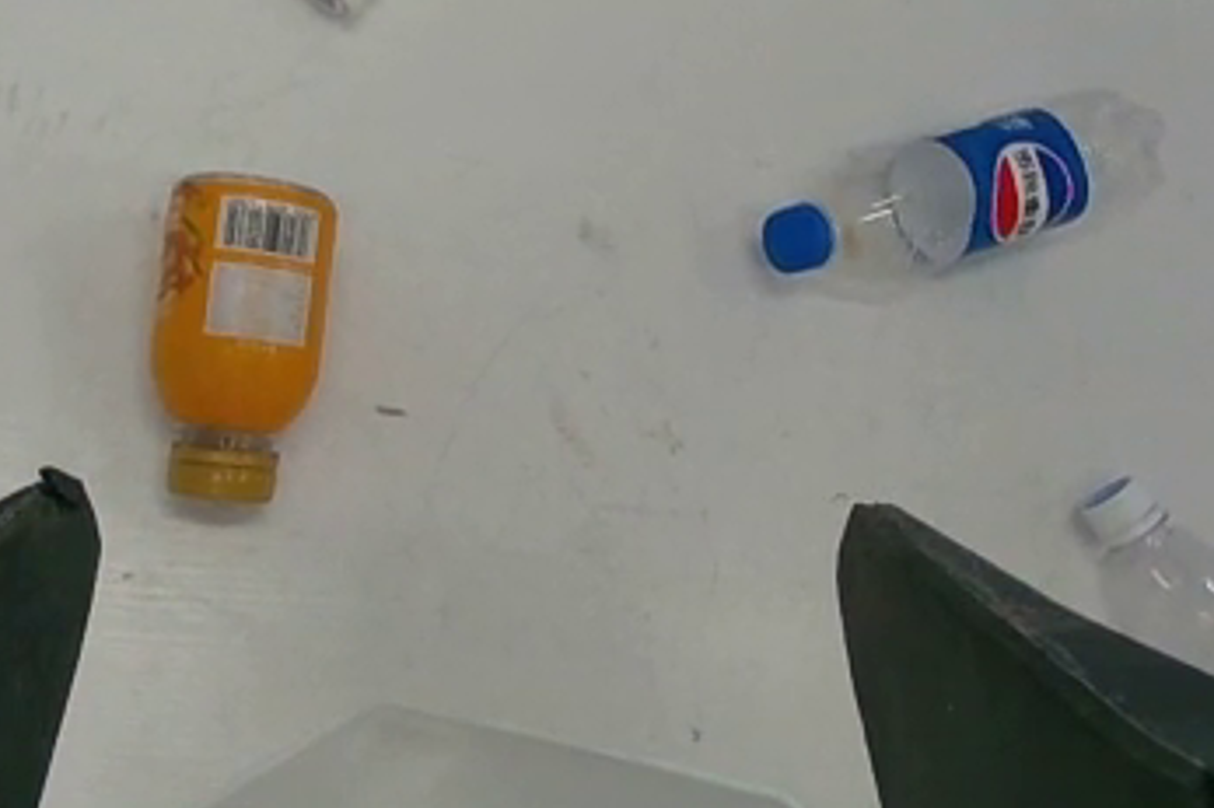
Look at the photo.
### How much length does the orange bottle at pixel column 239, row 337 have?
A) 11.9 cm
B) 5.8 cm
A

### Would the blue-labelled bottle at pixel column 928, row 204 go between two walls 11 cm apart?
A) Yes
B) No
A

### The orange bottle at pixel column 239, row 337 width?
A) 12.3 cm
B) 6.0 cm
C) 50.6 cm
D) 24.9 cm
B

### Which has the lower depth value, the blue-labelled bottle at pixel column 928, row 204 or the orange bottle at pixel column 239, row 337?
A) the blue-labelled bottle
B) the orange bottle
B

